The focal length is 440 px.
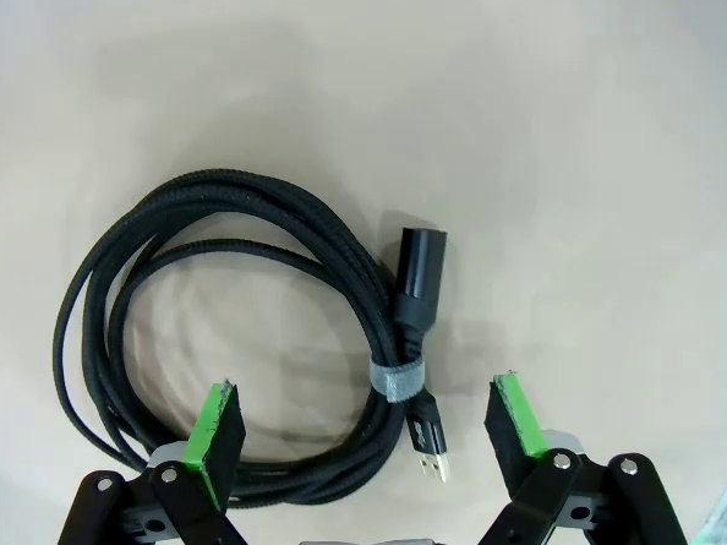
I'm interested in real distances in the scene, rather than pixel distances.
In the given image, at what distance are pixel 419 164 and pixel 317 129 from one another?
0.04m

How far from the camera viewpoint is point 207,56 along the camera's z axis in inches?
5.31

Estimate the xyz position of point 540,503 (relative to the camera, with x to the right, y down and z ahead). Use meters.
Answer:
(0.037, 0.049, 0.080)

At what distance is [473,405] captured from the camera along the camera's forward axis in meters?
0.16

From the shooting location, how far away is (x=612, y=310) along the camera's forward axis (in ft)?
0.50

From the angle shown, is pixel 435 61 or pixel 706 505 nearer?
pixel 435 61

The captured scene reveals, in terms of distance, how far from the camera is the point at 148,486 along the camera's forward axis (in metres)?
0.09

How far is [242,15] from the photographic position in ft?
0.43

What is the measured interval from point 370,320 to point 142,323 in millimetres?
93

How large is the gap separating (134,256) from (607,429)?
20.7 cm

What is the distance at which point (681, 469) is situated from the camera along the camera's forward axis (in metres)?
0.17

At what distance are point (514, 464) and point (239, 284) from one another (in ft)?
0.35

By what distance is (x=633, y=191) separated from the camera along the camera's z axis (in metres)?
0.14

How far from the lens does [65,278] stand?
15.8cm

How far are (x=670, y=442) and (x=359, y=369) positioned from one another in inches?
6.17

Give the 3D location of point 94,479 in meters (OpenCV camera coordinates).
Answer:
(-0.066, 0.050, 0.086)

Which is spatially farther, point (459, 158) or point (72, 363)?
point (72, 363)

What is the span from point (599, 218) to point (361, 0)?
0.11m

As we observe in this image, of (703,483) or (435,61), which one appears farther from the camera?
(703,483)

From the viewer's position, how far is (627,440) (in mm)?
166

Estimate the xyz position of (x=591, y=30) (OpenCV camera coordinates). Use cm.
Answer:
(8.1, -8.6, 12.6)
